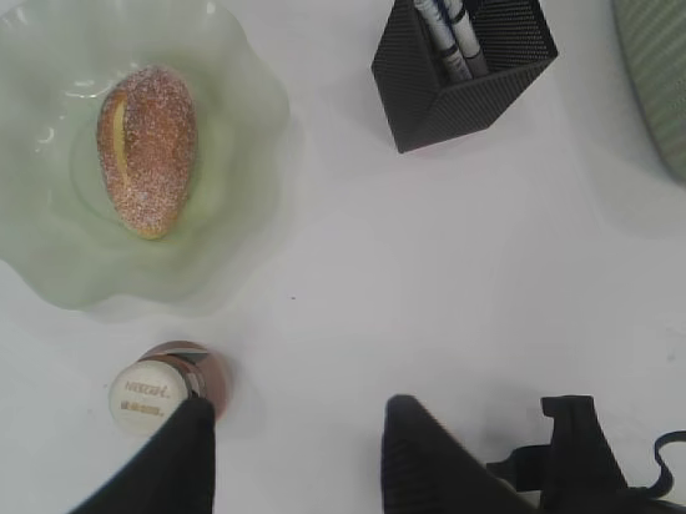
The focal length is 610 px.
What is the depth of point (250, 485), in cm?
41.8
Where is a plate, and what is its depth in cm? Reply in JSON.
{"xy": [19, 115], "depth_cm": 42.4}
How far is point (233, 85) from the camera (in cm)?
42.4
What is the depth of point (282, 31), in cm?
46.6
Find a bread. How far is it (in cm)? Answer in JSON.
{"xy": [146, 136], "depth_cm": 38.0}
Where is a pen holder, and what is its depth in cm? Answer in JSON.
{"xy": [429, 109], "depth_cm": 37.4}
